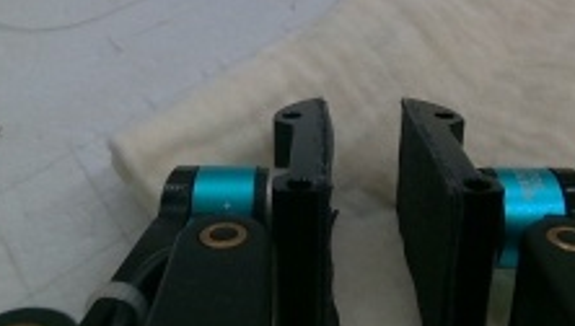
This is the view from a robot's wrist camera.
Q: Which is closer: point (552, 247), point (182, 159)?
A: Point (552, 247).
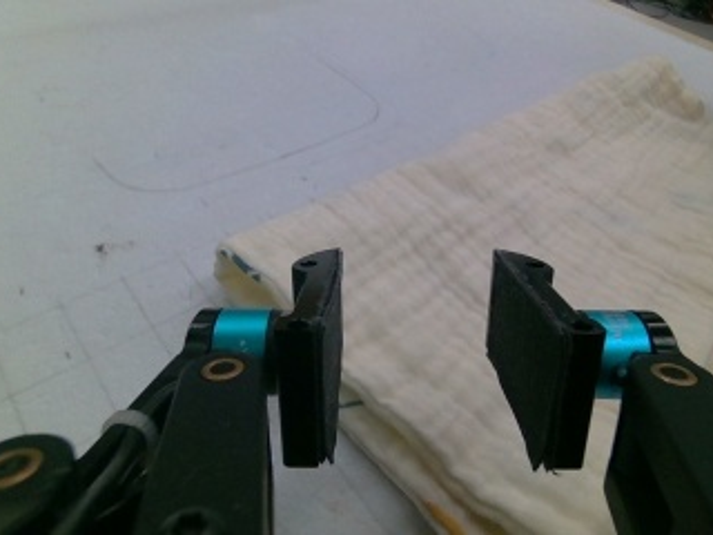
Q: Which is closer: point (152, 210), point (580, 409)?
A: Point (580, 409).
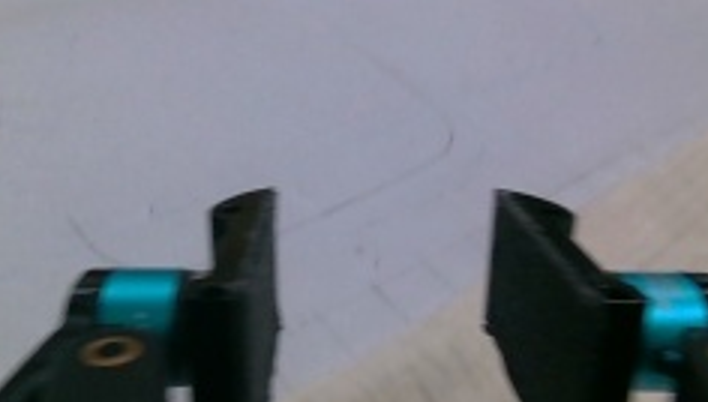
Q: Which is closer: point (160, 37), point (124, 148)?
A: Point (124, 148).
